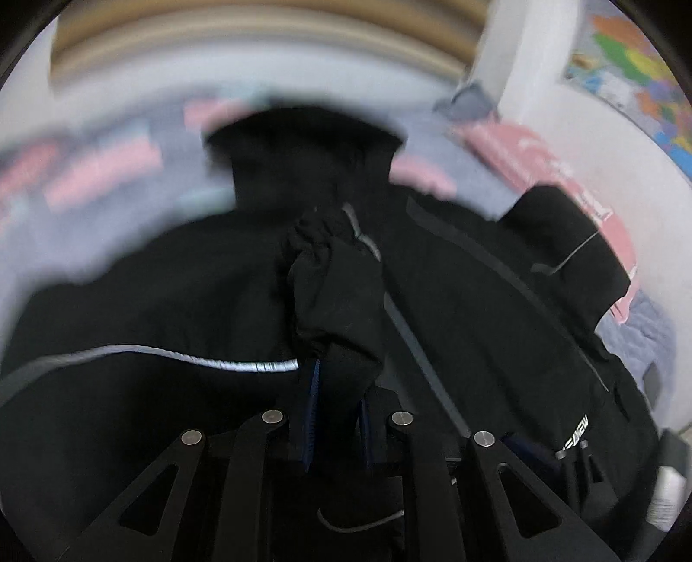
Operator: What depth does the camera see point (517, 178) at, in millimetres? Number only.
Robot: 553
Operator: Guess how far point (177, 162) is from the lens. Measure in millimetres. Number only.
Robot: 309
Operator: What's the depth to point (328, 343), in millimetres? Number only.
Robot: 119
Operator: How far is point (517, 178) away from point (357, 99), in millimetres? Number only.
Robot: 541
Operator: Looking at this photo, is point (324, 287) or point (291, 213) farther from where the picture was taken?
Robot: point (291, 213)
